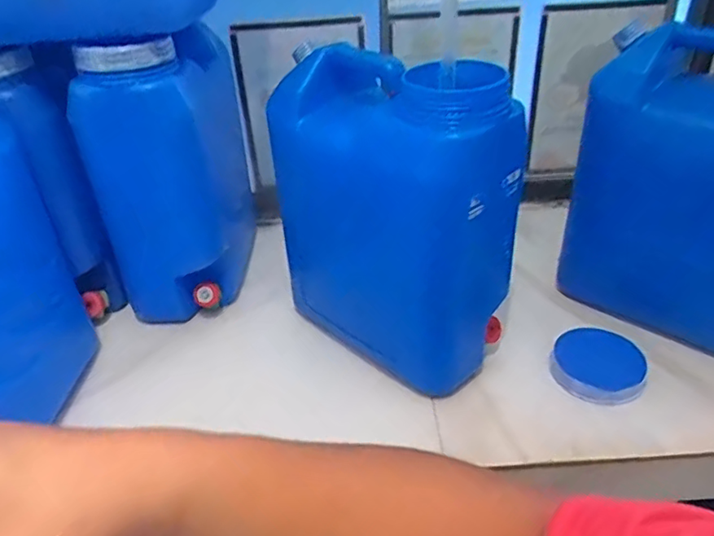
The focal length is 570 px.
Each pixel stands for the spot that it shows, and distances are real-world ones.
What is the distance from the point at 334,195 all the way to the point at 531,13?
0.527 meters

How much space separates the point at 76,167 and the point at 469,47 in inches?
26.29

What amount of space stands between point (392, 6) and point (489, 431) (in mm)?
703

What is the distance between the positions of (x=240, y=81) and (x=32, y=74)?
1.174ft

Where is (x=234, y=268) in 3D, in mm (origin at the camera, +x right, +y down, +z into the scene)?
(-199, 1, 931)

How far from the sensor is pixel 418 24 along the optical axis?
0.958m

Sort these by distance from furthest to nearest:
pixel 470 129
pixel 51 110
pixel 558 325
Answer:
pixel 558 325 → pixel 51 110 → pixel 470 129

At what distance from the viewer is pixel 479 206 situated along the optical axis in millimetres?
615

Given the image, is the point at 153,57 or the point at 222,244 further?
the point at 222,244

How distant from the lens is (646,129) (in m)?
0.723

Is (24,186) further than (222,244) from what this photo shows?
No

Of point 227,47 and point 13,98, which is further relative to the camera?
point 227,47

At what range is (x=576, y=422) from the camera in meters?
0.773

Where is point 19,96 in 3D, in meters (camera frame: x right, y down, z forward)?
(-0.422, -0.215, 0.719)

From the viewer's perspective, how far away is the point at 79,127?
2.425 ft

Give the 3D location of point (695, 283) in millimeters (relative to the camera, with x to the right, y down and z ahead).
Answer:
(680, 32, 1153)

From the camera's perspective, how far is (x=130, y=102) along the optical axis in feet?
2.325

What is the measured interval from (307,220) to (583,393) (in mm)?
431

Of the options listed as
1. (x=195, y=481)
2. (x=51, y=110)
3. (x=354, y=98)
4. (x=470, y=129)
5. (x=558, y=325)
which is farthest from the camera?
(x=558, y=325)

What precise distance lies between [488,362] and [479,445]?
0.148m

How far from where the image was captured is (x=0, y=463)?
0.215m

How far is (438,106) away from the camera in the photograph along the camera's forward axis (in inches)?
23.18

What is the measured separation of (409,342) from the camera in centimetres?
75.4
